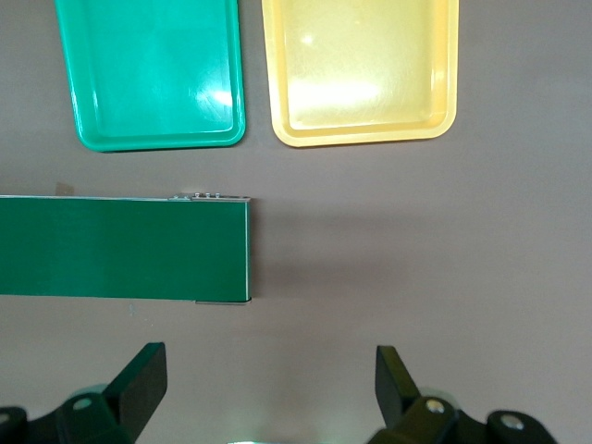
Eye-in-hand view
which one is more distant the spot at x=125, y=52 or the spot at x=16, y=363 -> spot at x=16, y=363
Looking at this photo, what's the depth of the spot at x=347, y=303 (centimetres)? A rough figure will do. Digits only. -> 60
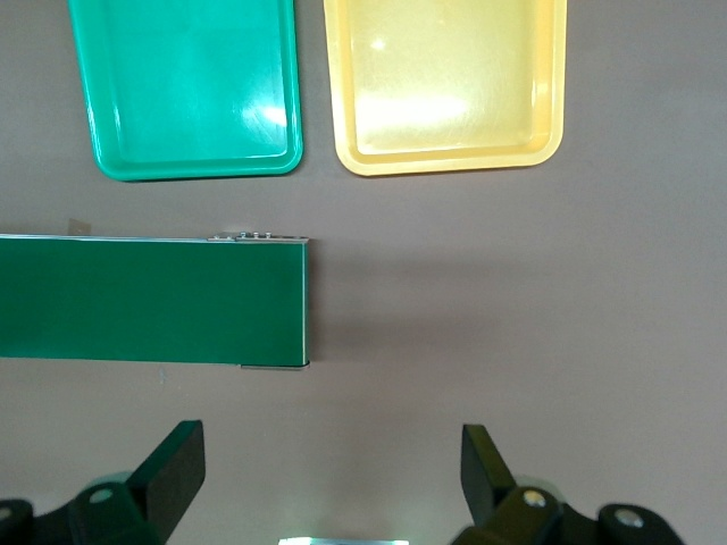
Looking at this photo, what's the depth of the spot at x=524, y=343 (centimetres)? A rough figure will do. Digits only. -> 59
